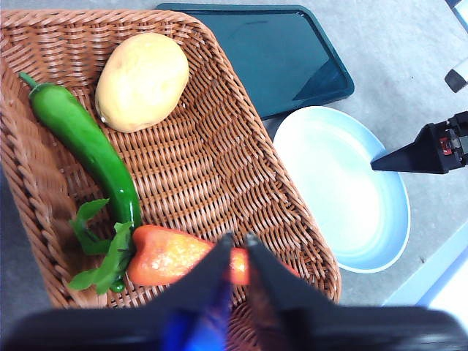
**which is closer to the gripper's fingertips, the carrot or the dark tray located at [281, 55]? give the object's name.**
carrot

**Where is the dark tray located at [281, 55] relative to the potato in the image, left or right?**
right

**Can you say whether the wicker basket located at [220, 168] must move left to come in line with the gripper, which is not moving? (yes/no)**
No

**In the camera image, which side of the long green pepper is the gripper on: left or right?**
right

**Looking at the potato, would the dark tray located at [281, 55] have to come closer to the camera or go farther from it to end up there?**
closer

